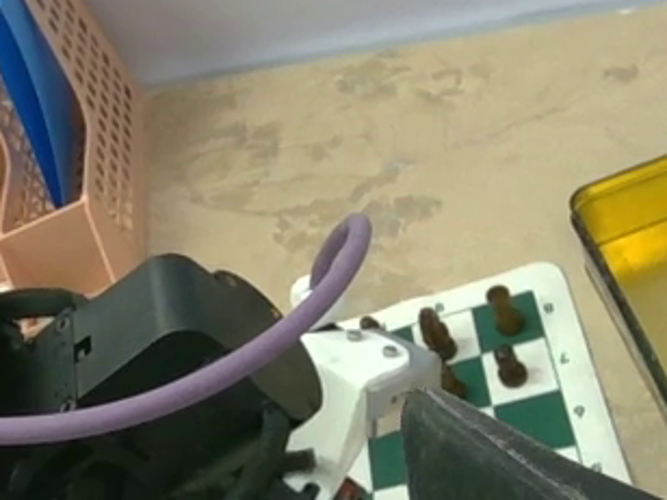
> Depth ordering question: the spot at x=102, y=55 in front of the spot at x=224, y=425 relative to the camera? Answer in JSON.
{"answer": false}
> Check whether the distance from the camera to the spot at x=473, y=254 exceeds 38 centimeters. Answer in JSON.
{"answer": true}
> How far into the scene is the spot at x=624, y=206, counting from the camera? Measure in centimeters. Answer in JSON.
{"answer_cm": 57.7}
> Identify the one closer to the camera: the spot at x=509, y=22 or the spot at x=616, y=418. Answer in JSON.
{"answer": "spot at x=616, y=418"}
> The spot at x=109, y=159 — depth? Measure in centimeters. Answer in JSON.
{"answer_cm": 76.3}
